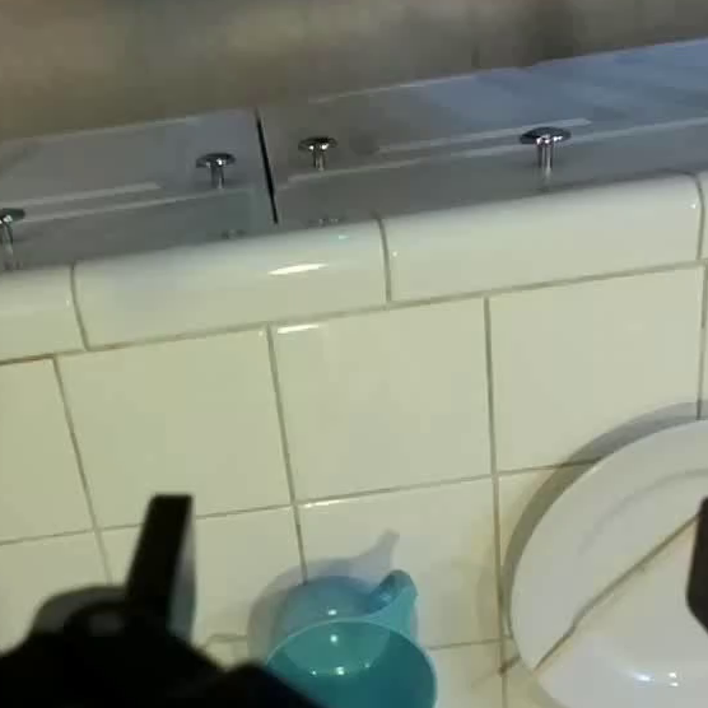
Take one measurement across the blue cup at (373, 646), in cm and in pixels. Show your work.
Physical size ≈ 9.5 cm
Edges: (291, 590), (435, 688)
Apparent size = √((435 - 291)² + (688 - 590)²) = 174 px
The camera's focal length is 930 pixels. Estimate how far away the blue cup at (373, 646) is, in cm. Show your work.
Depth = focal length · physical size / apparent size = 930 · 9.5 / 174 = 50.8 cm
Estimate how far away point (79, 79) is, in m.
1.333
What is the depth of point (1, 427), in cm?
49.6
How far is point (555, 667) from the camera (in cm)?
54.4
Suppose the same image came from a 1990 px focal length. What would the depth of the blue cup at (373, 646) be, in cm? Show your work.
Depth = focal length · physical size / apparent size = 1990 · 9.5 / 174 = 108.6 cm
